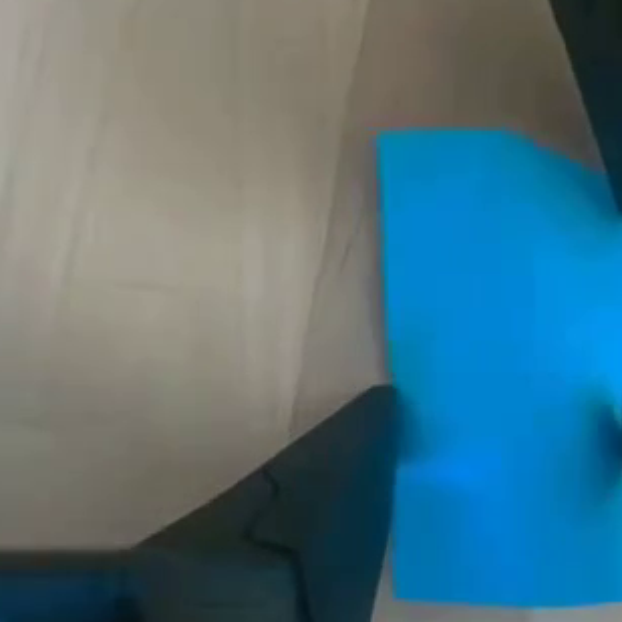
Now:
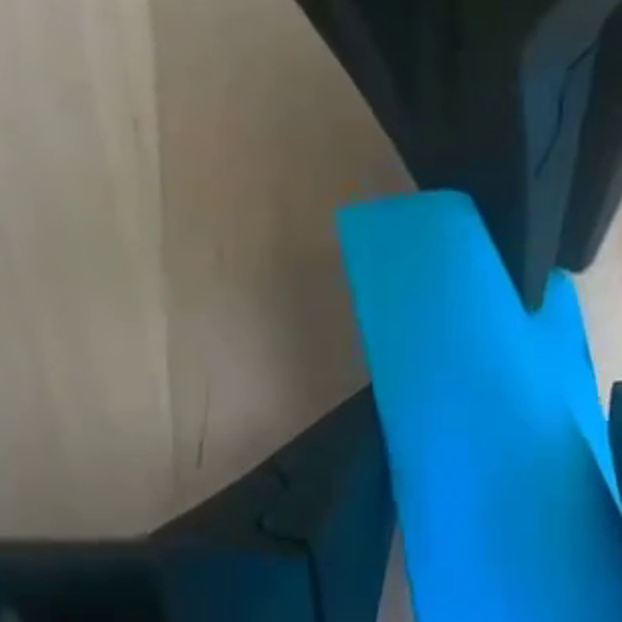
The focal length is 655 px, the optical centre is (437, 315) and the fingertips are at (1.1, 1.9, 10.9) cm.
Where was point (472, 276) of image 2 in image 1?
[551, 212]
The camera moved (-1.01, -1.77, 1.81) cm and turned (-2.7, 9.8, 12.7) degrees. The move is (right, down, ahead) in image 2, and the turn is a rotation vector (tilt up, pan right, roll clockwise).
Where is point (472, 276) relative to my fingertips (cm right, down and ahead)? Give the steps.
Match in image 1: (551, 212)
Lens distortion: small
Without the rotation = (551, 212) rotated by (2.7, -9.8, -12.7) degrees = (411, 171)
Parallax in y = 171 - 276 = -105 px
Pixels from centre = 171 - 315 = -144 px
Depth = (focal length · move down - pixels from centre · move ahead) / parallax = (655 · (-1.77) - (-144) · 1.81) / (-105) = (-1159.35 - (-260.64)) / (-105) = -898.71 / (-105) = 8.6 cm
Right of the camera = (x - centre x) · depth / focal length = (472 - 437) · 8.6 / 655 = 0.5 cm
Down from the camera = (y - centre y) · depth / focal length = (276 - 315) · 8.6 / 655 = -0.5 cm
From the fingertips = (right, down, depth) - fingertips = (0.5, -0.5, 8.6) - (1.1, 1.9, 10.9) = (-0.6, -2.4, -2.3) cm
Between the fingers? no
